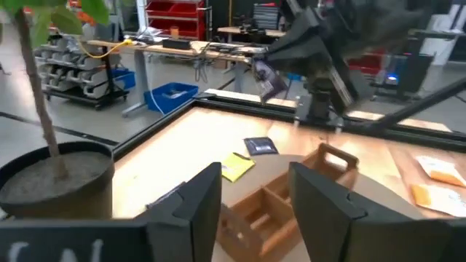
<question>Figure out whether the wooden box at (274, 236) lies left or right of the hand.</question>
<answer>right</answer>
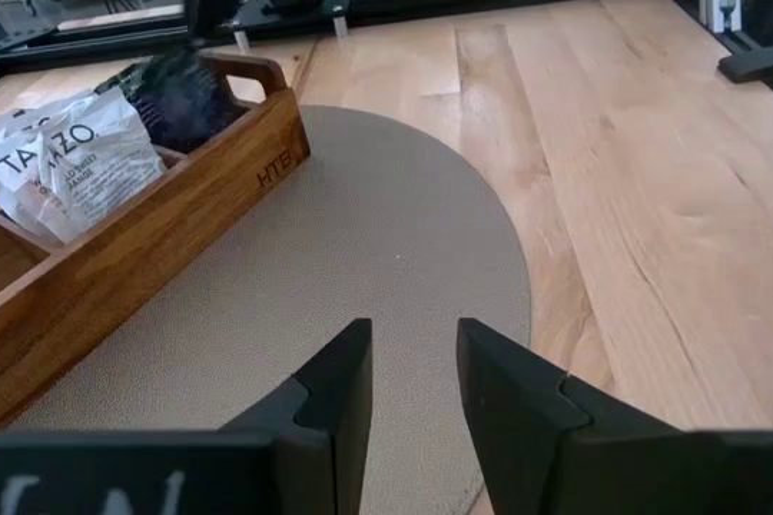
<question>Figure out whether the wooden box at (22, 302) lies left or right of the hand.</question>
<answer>left</answer>
